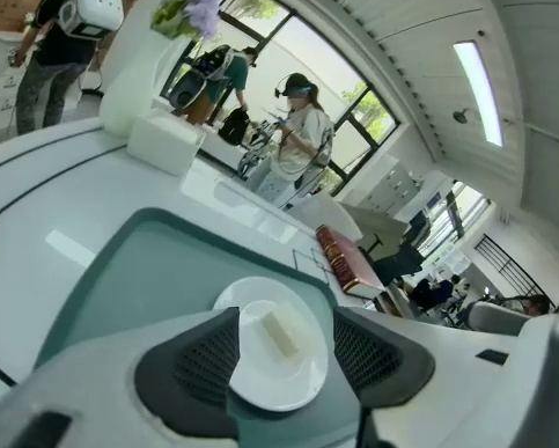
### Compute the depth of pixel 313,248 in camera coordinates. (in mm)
461 millimetres.

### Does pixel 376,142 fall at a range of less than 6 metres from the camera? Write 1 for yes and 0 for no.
1

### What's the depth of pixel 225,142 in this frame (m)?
2.404 metres.

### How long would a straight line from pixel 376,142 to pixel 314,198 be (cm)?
279.7 centimetres.

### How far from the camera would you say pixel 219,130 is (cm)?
228.7 centimetres.

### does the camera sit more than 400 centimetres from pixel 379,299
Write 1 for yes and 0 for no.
0

